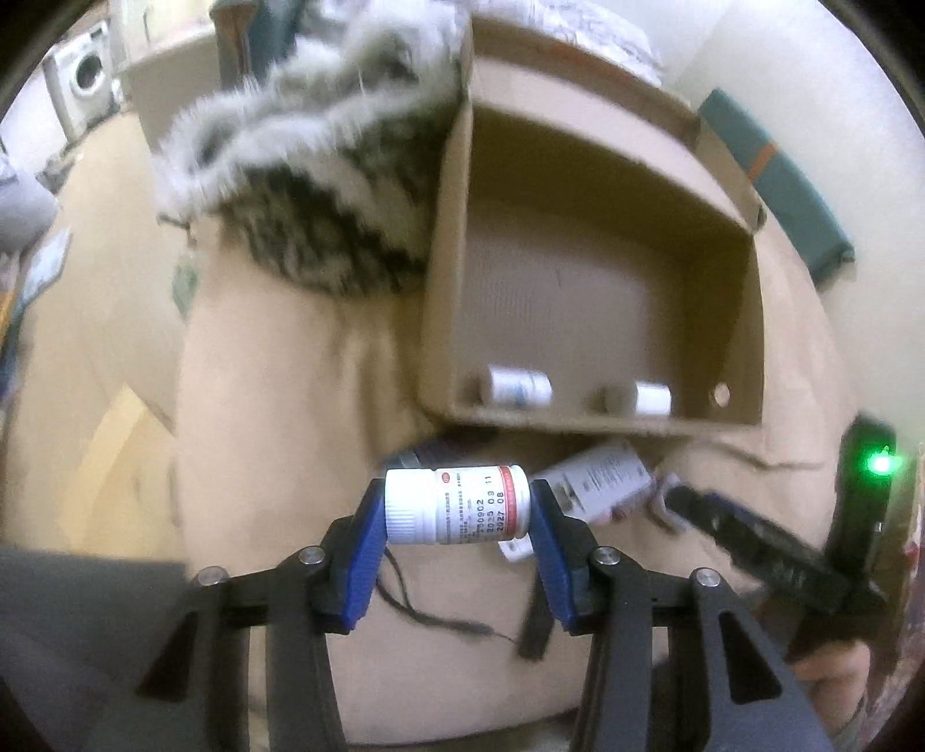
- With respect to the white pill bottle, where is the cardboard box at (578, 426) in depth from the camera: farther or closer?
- Farther.
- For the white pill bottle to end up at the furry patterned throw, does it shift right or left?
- Left.
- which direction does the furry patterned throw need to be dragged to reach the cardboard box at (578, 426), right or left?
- Right.
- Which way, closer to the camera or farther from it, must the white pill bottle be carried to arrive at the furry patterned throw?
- Farther.
